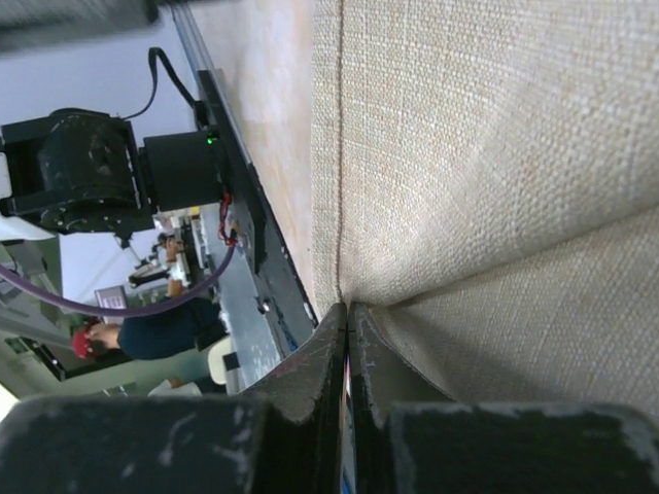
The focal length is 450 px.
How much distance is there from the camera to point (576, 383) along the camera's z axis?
7.8 centimetres

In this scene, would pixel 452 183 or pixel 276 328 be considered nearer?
pixel 452 183

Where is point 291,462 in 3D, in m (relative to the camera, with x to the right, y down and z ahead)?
(-0.004, 0.024, 0.050)

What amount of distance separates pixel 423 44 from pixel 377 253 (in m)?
0.058

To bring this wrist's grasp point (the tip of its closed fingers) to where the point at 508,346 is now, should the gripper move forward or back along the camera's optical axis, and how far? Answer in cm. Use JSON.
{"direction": "back", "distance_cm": 5.4}

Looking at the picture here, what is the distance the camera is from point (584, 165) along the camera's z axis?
58mm

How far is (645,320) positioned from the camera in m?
0.063

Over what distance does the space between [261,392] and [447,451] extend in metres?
0.053

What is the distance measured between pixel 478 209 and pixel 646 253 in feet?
0.100

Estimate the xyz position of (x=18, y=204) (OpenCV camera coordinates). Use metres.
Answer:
(-0.210, -0.029, 0.314)

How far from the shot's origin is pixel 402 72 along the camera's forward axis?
0.359ft

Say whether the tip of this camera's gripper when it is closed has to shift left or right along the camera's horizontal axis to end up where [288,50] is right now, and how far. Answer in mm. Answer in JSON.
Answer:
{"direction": "left", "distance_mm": 24}

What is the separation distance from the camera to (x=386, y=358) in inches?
3.74

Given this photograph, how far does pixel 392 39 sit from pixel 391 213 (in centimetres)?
4.4

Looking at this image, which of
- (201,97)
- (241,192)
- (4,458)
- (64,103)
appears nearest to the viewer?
(4,458)

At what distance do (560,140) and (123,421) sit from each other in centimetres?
6.3

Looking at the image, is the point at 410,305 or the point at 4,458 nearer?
the point at 4,458

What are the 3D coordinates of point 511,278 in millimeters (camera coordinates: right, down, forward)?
(37, 6, 89)

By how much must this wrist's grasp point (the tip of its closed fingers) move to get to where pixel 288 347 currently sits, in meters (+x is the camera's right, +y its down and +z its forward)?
(-0.035, 0.051, 0.173)

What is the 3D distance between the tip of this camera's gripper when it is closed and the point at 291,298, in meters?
0.150

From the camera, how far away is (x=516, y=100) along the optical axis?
0.073 m

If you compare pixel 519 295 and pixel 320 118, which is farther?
pixel 320 118

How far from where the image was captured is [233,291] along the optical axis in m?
0.593

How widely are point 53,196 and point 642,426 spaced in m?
0.356

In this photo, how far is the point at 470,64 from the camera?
0.282ft

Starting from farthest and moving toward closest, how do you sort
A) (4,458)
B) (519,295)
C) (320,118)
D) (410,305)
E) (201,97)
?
(201,97) > (320,118) > (410,305) > (519,295) > (4,458)

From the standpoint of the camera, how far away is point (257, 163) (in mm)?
314
